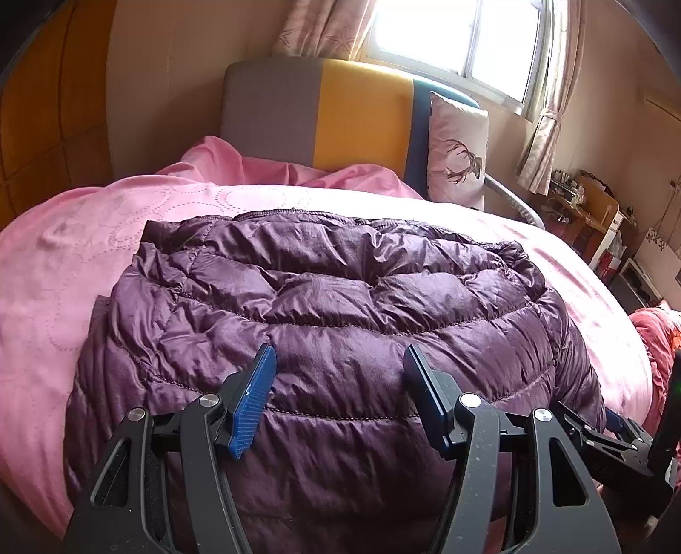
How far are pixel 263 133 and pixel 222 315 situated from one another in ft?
3.12

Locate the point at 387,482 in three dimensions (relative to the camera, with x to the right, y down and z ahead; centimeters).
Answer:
(2.1, 8.7, 9.1)

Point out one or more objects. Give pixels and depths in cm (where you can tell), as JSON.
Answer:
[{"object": "pink bed cover", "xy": [55, 273]}, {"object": "deer-print pillow", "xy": [458, 149], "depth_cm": 86.9}]

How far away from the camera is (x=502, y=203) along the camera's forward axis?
114.3 cm

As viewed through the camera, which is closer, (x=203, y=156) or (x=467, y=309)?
(x=467, y=309)

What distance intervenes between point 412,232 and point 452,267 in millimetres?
61

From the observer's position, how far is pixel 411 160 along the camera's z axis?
98.3cm

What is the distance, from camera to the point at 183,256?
7.15 inches

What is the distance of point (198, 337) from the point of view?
129 mm

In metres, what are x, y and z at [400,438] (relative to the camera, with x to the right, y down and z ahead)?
(0.027, 0.069, 0.100)

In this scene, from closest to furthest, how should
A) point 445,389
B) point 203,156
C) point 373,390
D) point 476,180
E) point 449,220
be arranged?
point 445,389, point 373,390, point 449,220, point 203,156, point 476,180

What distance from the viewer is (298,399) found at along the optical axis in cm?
11.1

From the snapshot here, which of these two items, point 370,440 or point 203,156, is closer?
point 370,440

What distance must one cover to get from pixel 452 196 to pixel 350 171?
0.42 metres

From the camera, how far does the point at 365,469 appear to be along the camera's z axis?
0.305ft

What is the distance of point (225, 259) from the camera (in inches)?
7.45

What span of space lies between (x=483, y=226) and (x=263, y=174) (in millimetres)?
766

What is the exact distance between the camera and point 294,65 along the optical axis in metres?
0.74
